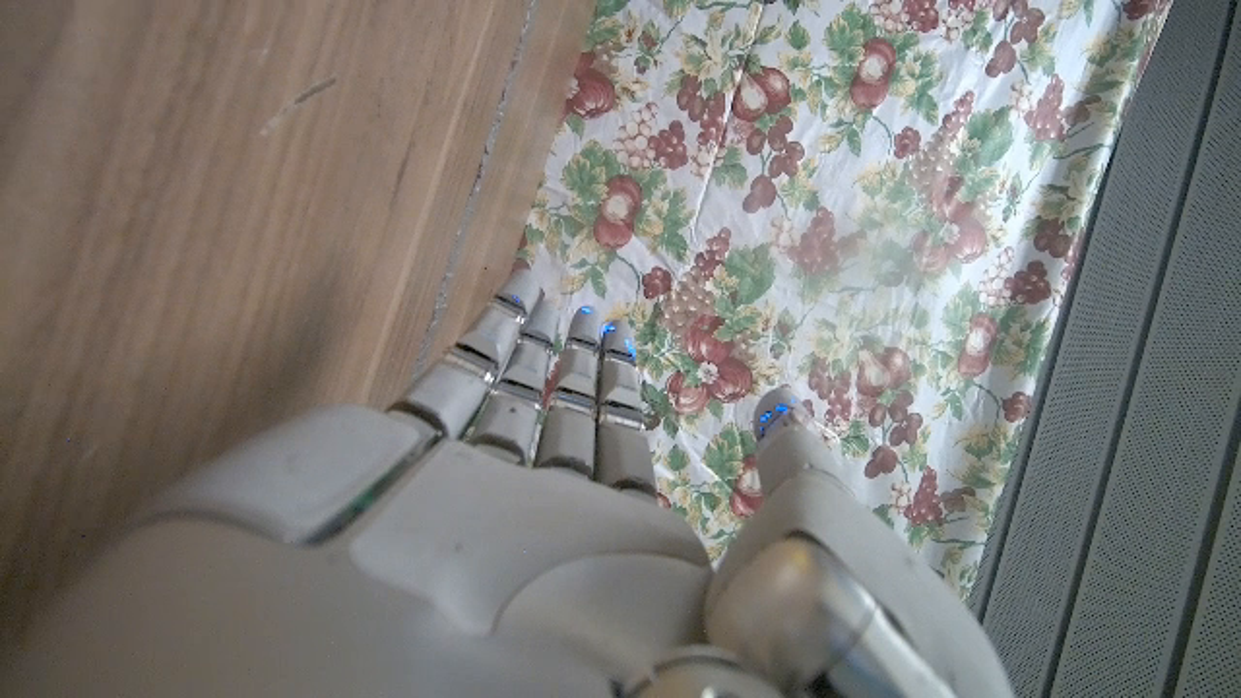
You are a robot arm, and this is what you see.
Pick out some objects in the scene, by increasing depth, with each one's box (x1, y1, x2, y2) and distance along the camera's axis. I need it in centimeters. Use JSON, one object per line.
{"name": "floral tablecloth", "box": [518, 0, 1167, 593], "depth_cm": 64.3}
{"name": "gray perforated panel", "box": [981, 0, 1229, 696], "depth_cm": 116.7}

